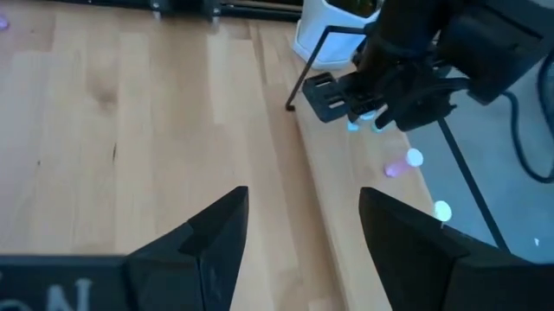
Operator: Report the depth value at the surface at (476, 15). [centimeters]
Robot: ~21.1 centimeters
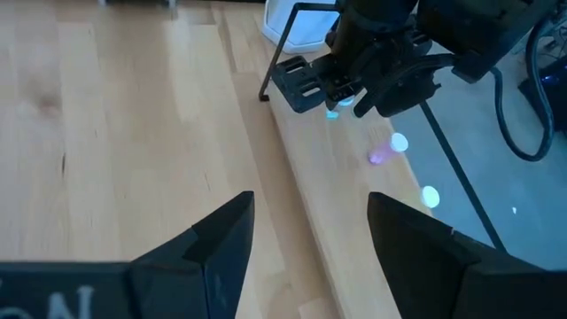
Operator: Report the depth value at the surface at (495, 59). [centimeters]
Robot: ~19.3 centimeters
